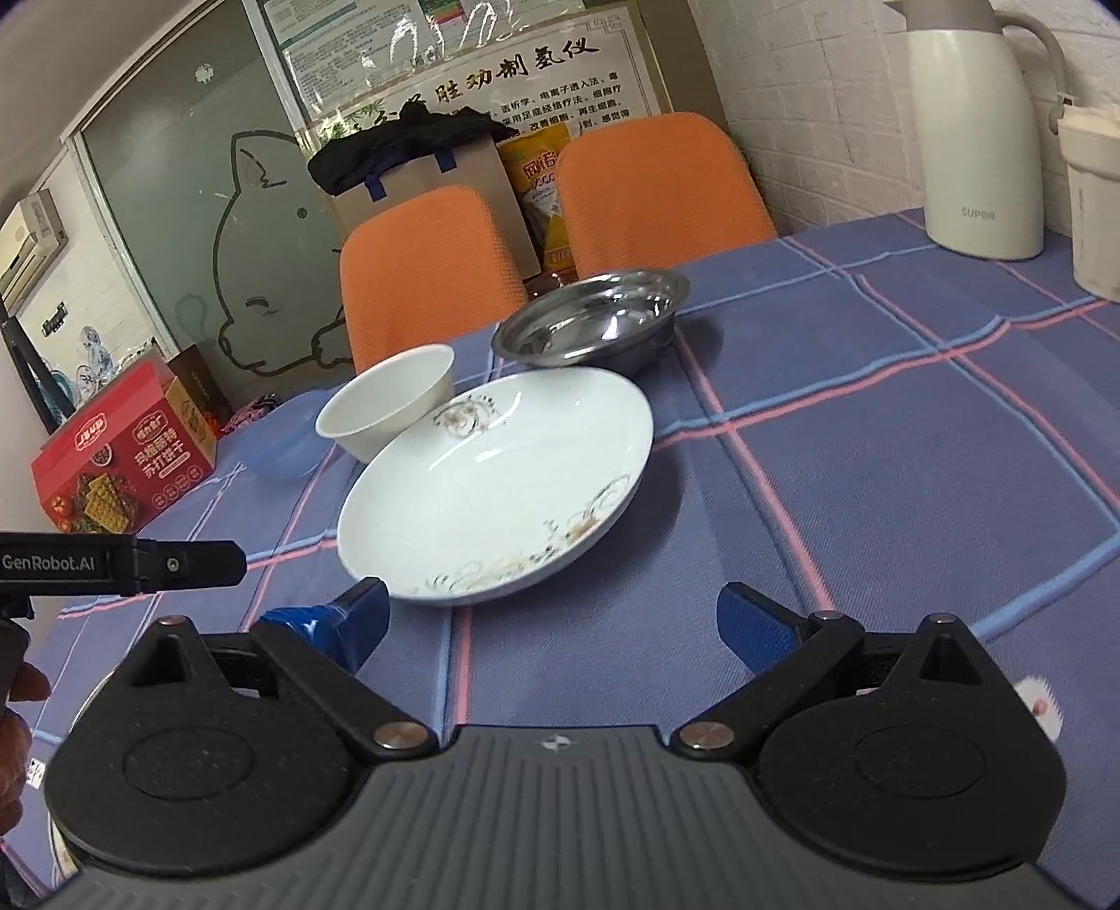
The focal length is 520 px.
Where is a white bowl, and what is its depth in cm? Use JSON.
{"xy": [511, 478], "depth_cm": 29.3}
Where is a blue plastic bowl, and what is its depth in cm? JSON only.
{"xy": [281, 446], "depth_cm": 40.2}
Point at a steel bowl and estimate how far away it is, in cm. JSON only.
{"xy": [589, 320], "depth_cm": 38.4}
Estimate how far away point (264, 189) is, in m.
1.192
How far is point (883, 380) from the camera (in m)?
0.249
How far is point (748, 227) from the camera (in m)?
0.826
